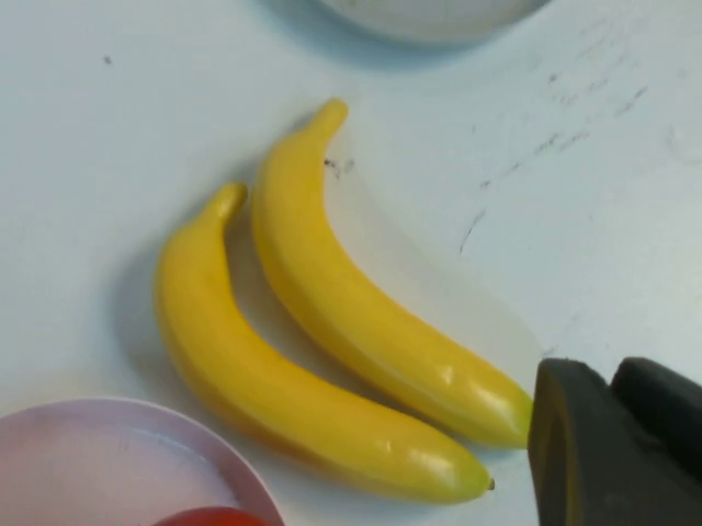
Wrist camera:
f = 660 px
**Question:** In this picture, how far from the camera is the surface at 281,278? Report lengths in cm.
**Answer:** About 28.6cm from the camera.

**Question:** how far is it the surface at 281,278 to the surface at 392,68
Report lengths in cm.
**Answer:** That's roughly 12.8cm.

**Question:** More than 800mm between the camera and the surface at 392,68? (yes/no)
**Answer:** no

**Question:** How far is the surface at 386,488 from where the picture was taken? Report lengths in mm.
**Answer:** It's roughly 269mm from the lens.

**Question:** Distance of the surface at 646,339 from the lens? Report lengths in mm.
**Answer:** It's roughly 310mm from the lens.

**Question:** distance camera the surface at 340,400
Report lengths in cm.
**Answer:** Its depth is about 27.1cm.

